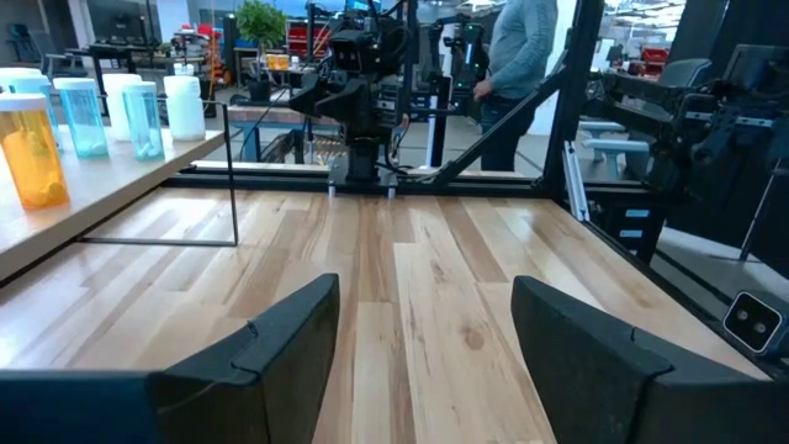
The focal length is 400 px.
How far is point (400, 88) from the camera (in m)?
0.562
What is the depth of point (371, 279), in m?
0.459
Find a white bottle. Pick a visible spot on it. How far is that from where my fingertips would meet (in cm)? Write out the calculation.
Where the fingertips would meet: at (434, 295), depth ≈ 11.0 cm
White bottle: at (181, 85), depth ≈ 39.9 cm
Forward = object depth − fingertip depth = 39.9 − 11.0 = 28.9 cm
Right of the fingertips ≈ -22.7 cm
Down from the fingertips ≈ -16.0 cm
Total distance = √(forward² + right² + down²) = √(28.9² + (-22.7)² + (-16.0)²) = 40.1 cm
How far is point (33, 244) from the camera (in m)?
0.199
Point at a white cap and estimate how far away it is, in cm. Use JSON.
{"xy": [37, 102], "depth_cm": 21.5}
